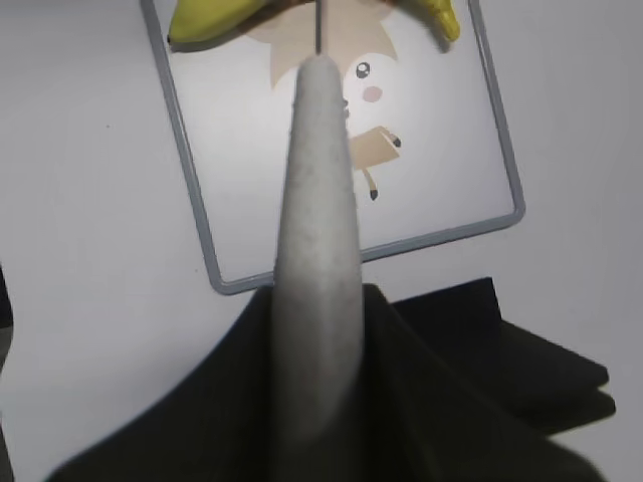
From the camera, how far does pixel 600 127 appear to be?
0.349m

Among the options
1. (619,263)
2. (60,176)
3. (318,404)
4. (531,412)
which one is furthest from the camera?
(619,263)

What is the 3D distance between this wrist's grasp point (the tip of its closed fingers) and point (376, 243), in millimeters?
217

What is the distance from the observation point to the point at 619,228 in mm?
351

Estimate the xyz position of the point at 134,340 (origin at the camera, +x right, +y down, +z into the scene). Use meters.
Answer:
(-0.125, 0.078, 0.329)

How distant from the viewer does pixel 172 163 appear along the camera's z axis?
32.8 cm

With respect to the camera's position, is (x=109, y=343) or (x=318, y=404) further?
(x=109, y=343)

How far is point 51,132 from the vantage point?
323 mm

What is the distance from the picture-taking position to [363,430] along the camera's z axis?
9.1 cm

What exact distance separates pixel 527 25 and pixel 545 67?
31 millimetres

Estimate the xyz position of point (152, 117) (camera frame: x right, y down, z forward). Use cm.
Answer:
(-11.3, -6.9, 32.7)

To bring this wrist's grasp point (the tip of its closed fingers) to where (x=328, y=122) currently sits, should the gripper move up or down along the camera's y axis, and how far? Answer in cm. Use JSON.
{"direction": "up", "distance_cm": 5.0}

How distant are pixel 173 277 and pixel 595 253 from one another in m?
0.293

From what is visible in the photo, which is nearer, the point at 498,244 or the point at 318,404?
the point at 318,404

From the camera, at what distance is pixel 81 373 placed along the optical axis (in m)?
0.327

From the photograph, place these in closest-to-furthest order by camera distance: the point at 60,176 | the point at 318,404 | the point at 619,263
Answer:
the point at 318,404
the point at 60,176
the point at 619,263

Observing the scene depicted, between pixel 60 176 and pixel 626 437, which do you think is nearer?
pixel 60 176

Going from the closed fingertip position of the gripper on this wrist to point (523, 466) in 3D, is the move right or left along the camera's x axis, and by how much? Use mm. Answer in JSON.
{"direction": "right", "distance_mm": 24}

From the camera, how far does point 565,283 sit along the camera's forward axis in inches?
13.73

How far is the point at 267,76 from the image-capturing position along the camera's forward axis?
12.92 inches

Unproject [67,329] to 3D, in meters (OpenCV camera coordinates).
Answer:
(-0.167, 0.070, 0.326)

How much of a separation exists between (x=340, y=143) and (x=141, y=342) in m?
0.265

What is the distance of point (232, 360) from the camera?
0.084 m

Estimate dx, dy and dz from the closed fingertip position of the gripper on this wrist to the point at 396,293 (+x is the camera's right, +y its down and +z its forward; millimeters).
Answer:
(52, 24, 221)

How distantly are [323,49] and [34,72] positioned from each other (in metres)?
0.188

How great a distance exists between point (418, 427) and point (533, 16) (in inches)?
13.85
